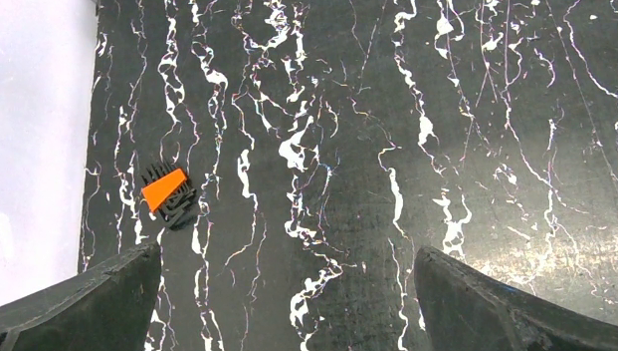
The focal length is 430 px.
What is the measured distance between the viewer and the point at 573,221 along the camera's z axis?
0.329m

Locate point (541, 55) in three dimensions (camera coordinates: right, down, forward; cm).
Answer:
(20.2, -10.4, 38.5)

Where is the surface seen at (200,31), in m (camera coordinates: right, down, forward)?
(-0.130, -0.172, 0.522)

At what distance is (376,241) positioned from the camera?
367 millimetres

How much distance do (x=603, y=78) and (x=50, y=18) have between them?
625mm

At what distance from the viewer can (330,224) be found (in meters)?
0.385

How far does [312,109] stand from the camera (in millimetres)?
435

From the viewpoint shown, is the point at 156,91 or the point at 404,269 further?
the point at 156,91

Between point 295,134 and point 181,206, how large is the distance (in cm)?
13.6

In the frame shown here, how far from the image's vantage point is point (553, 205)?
13.28 inches

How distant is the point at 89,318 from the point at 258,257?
30.4cm

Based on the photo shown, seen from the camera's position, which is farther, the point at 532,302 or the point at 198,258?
the point at 198,258

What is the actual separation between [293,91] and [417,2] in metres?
0.152

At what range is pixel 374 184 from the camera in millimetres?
387

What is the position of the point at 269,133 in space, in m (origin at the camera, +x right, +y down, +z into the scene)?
(-0.041, -0.042, 0.441)

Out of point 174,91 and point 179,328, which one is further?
point 174,91

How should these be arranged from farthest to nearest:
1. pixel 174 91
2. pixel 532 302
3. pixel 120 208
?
pixel 174 91, pixel 120 208, pixel 532 302

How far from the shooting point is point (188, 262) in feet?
1.360

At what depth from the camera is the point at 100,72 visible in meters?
0.550

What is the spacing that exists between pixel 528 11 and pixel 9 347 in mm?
455

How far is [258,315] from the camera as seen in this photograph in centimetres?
37.5

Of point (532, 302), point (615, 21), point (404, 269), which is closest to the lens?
point (532, 302)

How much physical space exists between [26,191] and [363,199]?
1.191 feet
